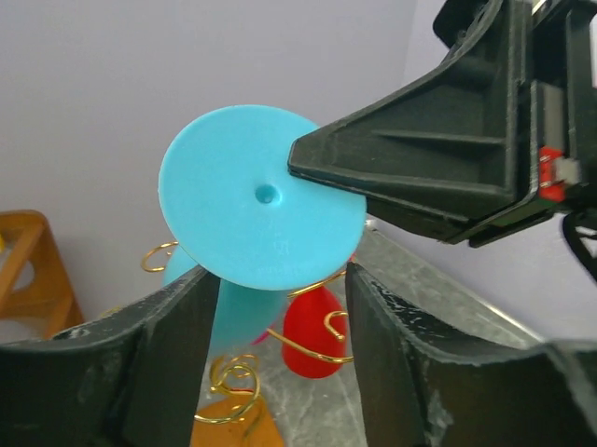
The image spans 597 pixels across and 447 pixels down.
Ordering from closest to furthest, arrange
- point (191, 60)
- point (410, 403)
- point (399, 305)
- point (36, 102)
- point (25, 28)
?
point (410, 403)
point (399, 305)
point (25, 28)
point (36, 102)
point (191, 60)

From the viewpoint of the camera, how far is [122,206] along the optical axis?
0.65 meters

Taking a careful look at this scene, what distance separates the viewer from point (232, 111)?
0.14 m

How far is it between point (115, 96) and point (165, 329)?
57.0 centimetres

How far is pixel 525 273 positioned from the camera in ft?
2.54

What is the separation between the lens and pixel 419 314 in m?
0.10

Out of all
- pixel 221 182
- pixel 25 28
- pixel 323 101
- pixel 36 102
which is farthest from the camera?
pixel 323 101

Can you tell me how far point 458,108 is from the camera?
151 mm

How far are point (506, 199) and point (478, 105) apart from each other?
5.0cm

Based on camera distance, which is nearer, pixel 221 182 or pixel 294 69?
pixel 221 182

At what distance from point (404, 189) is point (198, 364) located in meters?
0.10

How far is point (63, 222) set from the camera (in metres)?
0.60

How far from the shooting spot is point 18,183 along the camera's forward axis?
0.54 m

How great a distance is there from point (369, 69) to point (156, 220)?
1.854 ft

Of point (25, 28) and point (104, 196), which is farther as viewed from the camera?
point (104, 196)

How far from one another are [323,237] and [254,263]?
0.091ft

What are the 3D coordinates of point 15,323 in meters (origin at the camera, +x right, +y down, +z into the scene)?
(-0.433, 0.150, 0.554)

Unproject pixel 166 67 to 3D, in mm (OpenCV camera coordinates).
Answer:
(-208, -252, 576)

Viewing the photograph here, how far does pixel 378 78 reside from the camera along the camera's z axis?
2.774 feet

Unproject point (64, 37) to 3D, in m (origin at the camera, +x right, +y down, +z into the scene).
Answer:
(-0.313, -0.254, 0.485)

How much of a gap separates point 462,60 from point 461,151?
39mm

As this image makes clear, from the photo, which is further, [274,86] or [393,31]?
[393,31]

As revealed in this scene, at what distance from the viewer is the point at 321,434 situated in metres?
0.56
